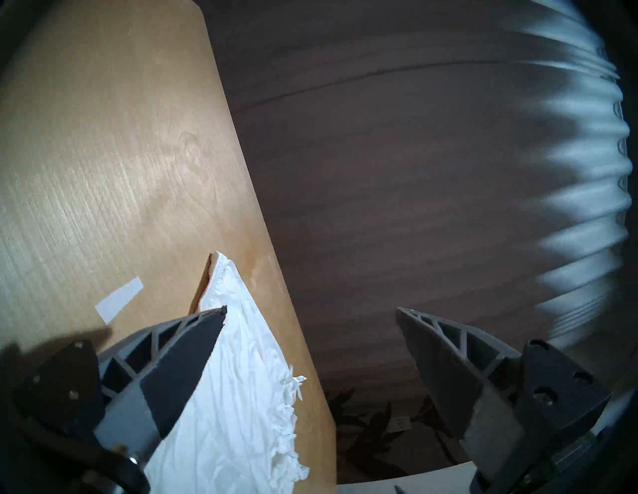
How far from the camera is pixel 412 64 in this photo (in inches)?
30.81

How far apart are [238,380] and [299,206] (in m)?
0.82

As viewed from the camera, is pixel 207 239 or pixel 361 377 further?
pixel 361 377

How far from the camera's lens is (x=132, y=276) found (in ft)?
0.54

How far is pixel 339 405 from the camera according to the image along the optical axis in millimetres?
1283

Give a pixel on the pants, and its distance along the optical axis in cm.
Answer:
[234, 397], 24.4 cm

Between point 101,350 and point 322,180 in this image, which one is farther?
point 322,180

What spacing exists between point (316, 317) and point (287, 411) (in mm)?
864

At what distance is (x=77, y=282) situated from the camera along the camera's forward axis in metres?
0.12

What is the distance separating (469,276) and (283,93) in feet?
3.75

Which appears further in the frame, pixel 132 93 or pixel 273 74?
pixel 273 74

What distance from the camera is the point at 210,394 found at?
0.20m

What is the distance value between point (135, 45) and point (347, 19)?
85.1cm

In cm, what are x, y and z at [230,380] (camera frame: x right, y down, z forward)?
(-9.1, 14.4, 24.4)

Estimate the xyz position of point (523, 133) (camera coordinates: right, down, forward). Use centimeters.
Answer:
(88.0, -47.6, 86.5)

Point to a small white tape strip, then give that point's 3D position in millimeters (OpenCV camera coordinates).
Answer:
(119, 299), at (-135, 37, 148)

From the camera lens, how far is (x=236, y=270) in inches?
11.88

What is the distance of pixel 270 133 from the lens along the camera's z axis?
0.89 m

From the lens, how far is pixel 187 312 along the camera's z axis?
0.708ft
